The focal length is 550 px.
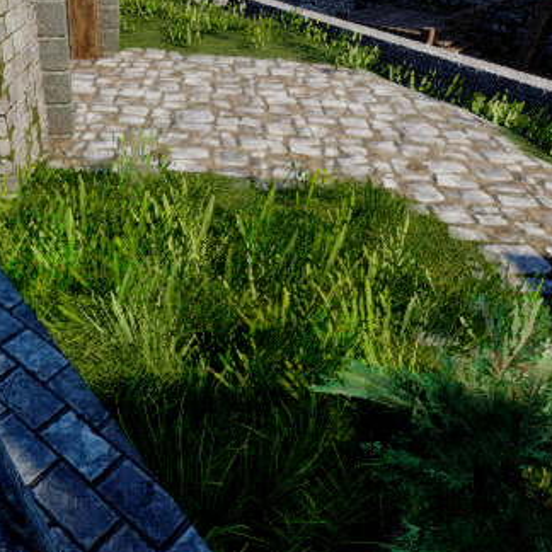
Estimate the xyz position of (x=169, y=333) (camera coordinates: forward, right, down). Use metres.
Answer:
(3.61, -0.73, 0.37)

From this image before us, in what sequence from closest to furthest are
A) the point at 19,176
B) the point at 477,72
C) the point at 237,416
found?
1. the point at 237,416
2. the point at 19,176
3. the point at 477,72

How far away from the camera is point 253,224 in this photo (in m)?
4.67

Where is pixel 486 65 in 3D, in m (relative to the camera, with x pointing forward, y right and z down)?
(10.00, 3.51, -3.67)

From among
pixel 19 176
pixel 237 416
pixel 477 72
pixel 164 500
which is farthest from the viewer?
pixel 477 72

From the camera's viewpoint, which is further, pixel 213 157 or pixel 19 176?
pixel 213 157

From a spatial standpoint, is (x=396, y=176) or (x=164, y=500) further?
(x=396, y=176)

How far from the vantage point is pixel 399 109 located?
7647mm

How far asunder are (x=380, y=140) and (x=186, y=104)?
2.49m

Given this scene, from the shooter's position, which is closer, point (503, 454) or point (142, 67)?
point (503, 454)

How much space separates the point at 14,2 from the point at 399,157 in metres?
4.28

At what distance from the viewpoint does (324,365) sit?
3.45 metres

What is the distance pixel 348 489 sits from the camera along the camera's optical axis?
275 centimetres

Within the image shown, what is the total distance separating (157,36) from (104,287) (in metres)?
7.28

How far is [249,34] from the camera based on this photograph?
10.3 m

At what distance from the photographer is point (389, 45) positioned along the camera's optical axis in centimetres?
1090

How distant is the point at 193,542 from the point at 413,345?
234 centimetres

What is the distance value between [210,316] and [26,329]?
1.42m

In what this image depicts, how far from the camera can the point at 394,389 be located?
6.91ft

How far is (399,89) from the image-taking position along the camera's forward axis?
8.51 metres

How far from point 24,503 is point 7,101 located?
342cm

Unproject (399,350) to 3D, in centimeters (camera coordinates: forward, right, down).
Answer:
(387, 77, 47)

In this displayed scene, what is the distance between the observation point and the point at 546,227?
17.9 feet
